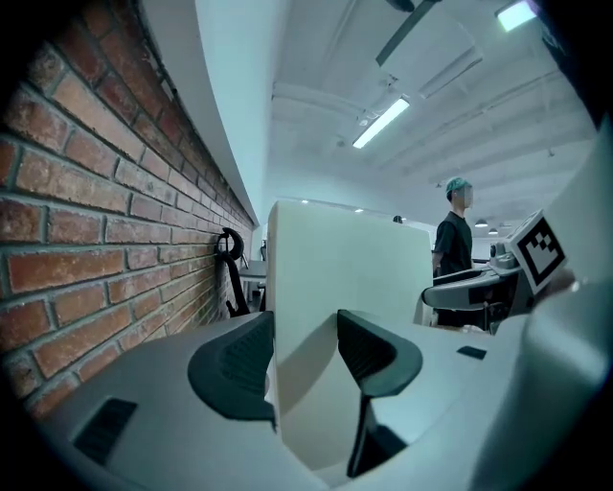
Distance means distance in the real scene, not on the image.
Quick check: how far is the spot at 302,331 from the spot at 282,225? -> approximately 7.9 cm
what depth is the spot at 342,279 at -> approximately 10.6 cm
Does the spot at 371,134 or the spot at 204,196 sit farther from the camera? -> the spot at 371,134
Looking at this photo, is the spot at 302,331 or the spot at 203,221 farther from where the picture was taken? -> the spot at 203,221
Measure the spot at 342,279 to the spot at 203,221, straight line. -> approximately 71.9 cm
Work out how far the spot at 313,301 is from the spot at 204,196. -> approximately 71.5 cm
